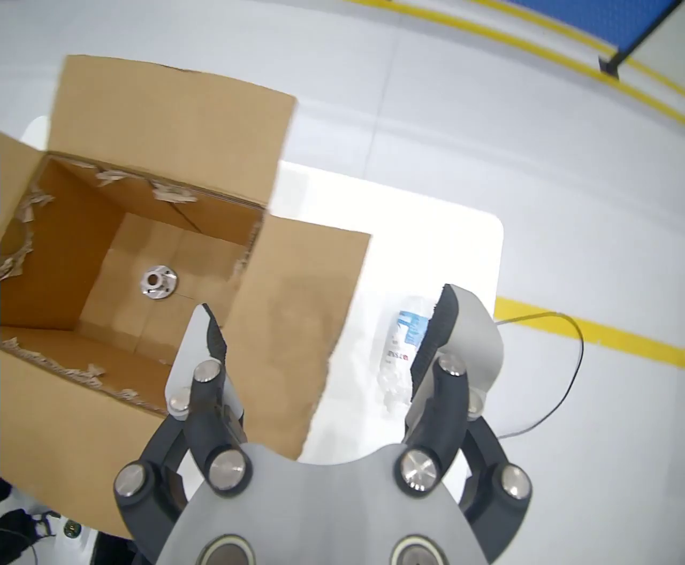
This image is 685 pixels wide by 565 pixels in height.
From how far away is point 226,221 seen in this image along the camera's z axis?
35.1 centimetres

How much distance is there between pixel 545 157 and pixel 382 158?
86.5cm

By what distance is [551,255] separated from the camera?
45.09 inches

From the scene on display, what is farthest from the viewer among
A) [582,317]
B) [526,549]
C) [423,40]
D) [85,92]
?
[423,40]

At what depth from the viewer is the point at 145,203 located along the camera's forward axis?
1.205 ft

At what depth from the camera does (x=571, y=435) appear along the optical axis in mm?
966

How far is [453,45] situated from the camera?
1.386 m

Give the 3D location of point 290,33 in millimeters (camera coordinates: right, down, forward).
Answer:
(-269, -1359, 1327)

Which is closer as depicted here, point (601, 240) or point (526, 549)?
point (526, 549)

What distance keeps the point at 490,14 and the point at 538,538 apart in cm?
267.5

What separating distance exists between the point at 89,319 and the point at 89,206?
0.595 feet

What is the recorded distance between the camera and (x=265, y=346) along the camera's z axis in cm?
25.2

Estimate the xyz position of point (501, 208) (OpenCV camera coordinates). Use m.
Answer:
(0.755, -0.341, 1.184)

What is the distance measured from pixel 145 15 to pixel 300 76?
1036 millimetres

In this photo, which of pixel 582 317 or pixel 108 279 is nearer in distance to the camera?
pixel 108 279

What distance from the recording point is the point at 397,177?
1183 millimetres

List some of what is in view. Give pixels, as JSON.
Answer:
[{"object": "clear plastic bottle", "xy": [400, 342]}]

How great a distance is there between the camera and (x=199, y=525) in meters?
0.048
